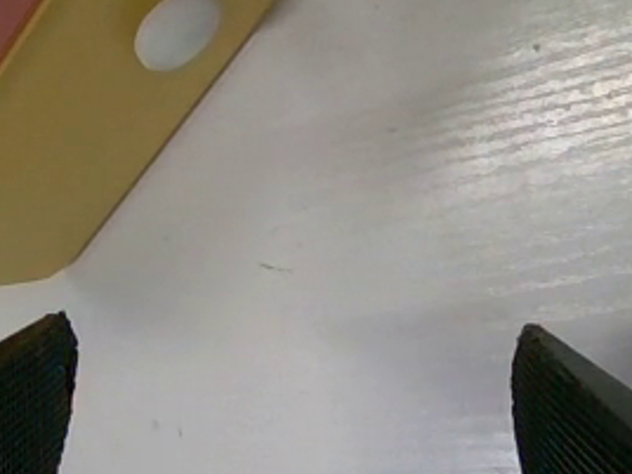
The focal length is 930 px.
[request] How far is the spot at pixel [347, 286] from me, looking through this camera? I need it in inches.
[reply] 9.3 in
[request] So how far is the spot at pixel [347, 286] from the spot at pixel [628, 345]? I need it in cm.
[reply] 7.0 cm
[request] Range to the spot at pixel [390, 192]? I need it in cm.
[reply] 22.9 cm
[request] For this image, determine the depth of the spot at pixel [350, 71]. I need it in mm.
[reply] 232 mm
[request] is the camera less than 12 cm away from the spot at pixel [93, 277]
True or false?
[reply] false
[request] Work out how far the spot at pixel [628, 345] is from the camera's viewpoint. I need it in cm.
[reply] 20.5 cm
